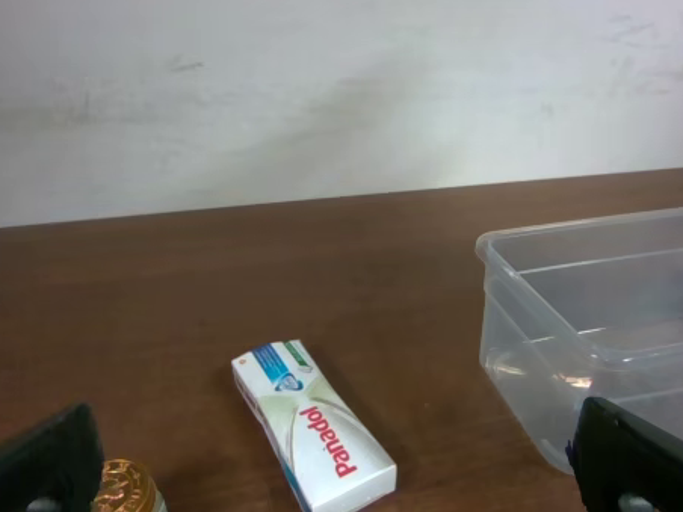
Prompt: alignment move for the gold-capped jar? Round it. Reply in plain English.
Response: You point straight at the gold-capped jar after moving 9 centimetres to the left and 12 centimetres down.

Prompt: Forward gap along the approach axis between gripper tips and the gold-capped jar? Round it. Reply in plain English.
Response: The fingertips would come level with the gold-capped jar after a forward move of 7 centimetres.

